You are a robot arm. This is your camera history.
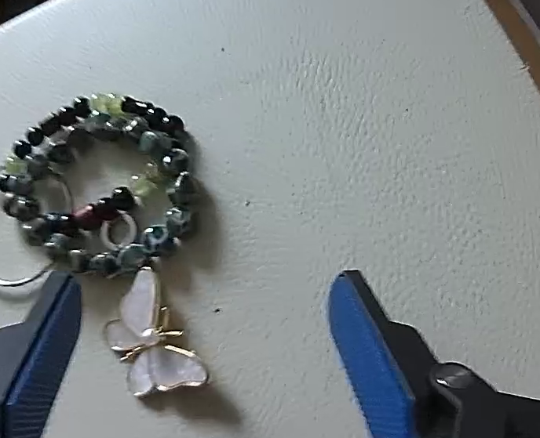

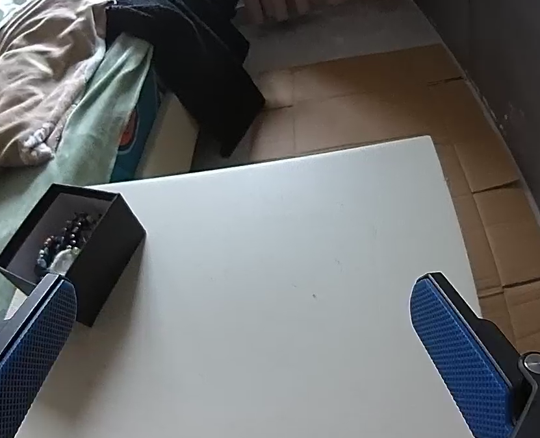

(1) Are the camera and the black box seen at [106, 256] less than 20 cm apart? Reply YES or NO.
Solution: NO
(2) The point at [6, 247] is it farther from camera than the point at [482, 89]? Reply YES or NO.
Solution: NO
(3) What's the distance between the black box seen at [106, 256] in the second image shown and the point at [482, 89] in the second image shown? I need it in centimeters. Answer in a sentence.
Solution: The real-world distance between the black box seen at [106, 256] in the second image shown and the point at [482, 89] in the second image shown is approximately 106.0 cm.
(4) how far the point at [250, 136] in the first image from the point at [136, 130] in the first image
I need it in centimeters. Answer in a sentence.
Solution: As the crow flies, the point at [250, 136] in the first image to the point at [136, 130] in the first image is 3.9 cm.
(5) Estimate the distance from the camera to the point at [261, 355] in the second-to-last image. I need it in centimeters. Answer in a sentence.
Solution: From the look of it, the point at [261, 355] in the second-to-last image is 14.0 cm from the camera.
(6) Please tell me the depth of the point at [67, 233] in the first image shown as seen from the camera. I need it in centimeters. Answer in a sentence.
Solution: The point at [67, 233] in the first image shown lies at roughly 15.7 cm from the camera.
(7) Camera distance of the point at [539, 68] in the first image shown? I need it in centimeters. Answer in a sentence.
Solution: The z-distance from the camera to the point at [539, 68] in the first image shown is 59.5 cm.
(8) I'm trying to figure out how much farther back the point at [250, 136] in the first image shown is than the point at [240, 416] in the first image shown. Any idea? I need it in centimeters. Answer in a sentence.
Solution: From the viewpoint, the point at [250, 136] in the first image shown is farther than the point at [240, 416] in the first image shown by approximately 2.1 cm.
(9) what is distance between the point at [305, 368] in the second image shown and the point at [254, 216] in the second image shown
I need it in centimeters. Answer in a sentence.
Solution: Taking depth into account, the point at [305, 368] in the second image shown and the point at [254, 216] in the second image shown are 15.3 cm apart.
